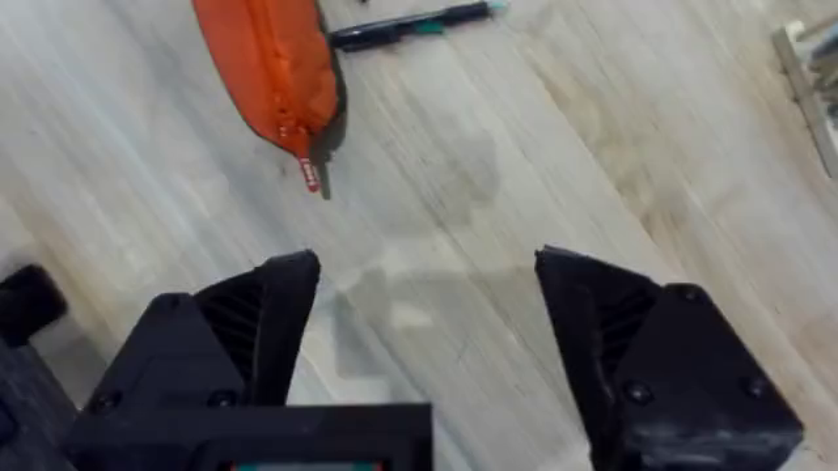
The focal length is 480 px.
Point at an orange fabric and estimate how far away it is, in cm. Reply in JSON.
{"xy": [263, 34], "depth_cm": 29.6}
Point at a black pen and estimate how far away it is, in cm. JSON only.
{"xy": [380, 33], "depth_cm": 37.7}
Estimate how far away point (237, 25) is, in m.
0.297
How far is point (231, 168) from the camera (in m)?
0.378
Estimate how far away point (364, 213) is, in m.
0.381
